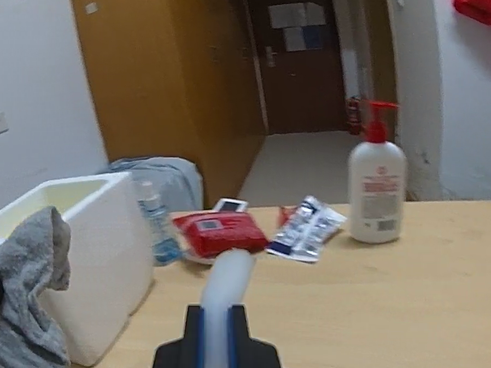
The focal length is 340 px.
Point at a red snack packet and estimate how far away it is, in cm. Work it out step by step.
Position in the image: (209, 232)
Edge pixels: (184, 237), (259, 228)
Apparent size = sqrt((259 - 184)^2 + (237 - 228)^2) = 76 px
Real size ≈ 10.8 cm
Distance from the camera = focal length * real size / apparent size = 340 * 10.8 / 76 = 48.3 cm
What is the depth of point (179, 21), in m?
1.528
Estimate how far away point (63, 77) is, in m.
1.509
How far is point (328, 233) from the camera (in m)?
0.472
